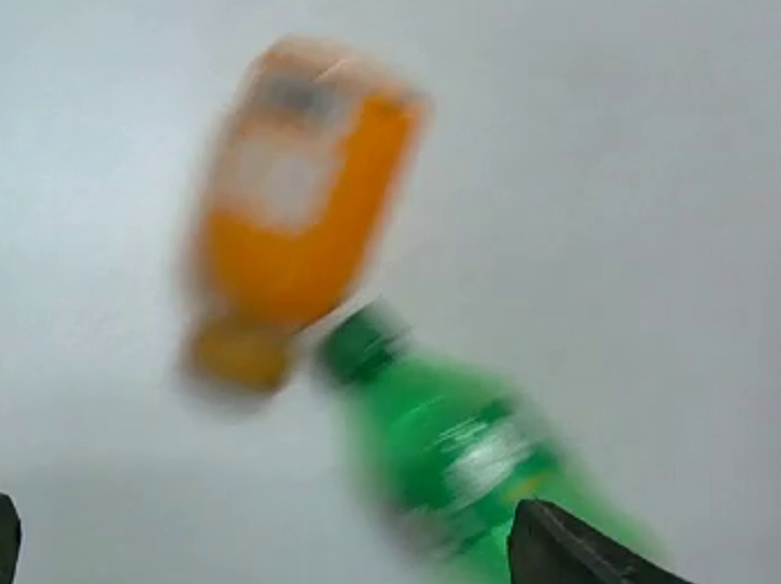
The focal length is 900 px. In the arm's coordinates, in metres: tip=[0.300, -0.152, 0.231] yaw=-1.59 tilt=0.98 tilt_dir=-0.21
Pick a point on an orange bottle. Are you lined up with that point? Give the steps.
Orange bottle: pixel (321, 127)
Spot straight below the gripper: (133, 496)
Gap right in the image ≈ 0.053 m
Gap up in the image ≈ 0.125 m
Image right, in the arm's axes = (cos(yaw), sin(yaw)) = (cos(-1.59), sin(-1.59)) = (-0.019, -1.000)
Image up, in the arm's axes = (-sin(yaw), cos(yaw)) = (1.000, -0.019)
Move = gap right · image right + gap up · image up = 0.053 · (-0.019, -1.000) + 0.125 · (1.000, -0.019) = (0.124, -0.055) m
Goal = tip + move = (0.300, -0.152) + (0.124, -0.055) = (0.424, -0.207) m
Length of the move = √(0.124² + (-0.055)²) = 0.136 m
Lined up (within 0.02 m)? 0.136 ≥ 0.02, so no
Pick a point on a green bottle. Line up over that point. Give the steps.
Green bottle: pixel (450, 443)
Spot straight below the gripper: (133, 496)
Gap right in the image ≈ 0.111 m
Gap up in the image ≈ 0.020 m
Image right, in the arm's axes = (cos(yaw), sin(yaw)) = (cos(-1.59), sin(-1.59)) = (-0.019, -1.000)
Image up, in the arm's axes = (-sin(yaw), cos(yaw)) = (1.000, -0.019)
Move = gap right · image right + gap up · image up = 0.111 · (-0.019, -1.000) + 0.020 · (1.000, -0.019) = (0.018, -0.111) m
Goal = tip + move = (0.300, -0.152) + (0.018, -0.111) = (0.318, -0.263) m
Length of the move = √(0.018² + (-0.111)²) = 0.112 m
Lined up already (within 0.02 m)? 0.112 ≥ 0.02, so no
